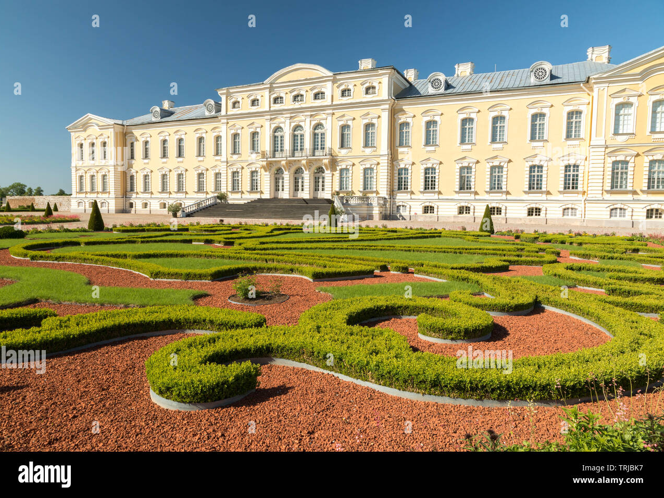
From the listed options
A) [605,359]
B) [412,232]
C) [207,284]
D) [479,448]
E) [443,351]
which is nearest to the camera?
[479,448]

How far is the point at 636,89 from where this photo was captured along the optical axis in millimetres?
28175

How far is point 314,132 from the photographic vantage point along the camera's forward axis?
3877 cm

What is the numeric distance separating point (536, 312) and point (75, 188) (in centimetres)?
5577

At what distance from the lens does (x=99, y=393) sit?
12.8 feet

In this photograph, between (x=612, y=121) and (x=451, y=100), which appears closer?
(x=612, y=121)

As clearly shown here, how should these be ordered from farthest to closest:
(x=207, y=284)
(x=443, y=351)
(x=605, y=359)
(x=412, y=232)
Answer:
(x=412, y=232) > (x=207, y=284) > (x=443, y=351) > (x=605, y=359)

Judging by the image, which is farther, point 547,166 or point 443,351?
point 547,166

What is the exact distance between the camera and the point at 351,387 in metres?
4.14

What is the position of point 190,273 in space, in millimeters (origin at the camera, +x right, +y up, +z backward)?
(-3198, -559, -9162)

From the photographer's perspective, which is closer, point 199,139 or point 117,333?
point 117,333

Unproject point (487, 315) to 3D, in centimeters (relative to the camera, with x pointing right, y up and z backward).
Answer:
(224, -96, -586)

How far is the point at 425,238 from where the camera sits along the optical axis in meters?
19.2

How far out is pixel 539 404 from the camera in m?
3.83

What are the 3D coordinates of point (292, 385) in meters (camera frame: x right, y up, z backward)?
(-0.40, -1.41, -4.18)

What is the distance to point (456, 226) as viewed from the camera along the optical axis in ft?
92.6

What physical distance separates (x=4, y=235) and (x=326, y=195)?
2563 centimetres

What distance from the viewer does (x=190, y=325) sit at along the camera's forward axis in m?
5.68

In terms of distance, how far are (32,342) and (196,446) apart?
9.60 feet

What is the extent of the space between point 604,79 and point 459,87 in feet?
35.3

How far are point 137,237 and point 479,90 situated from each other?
1155 inches
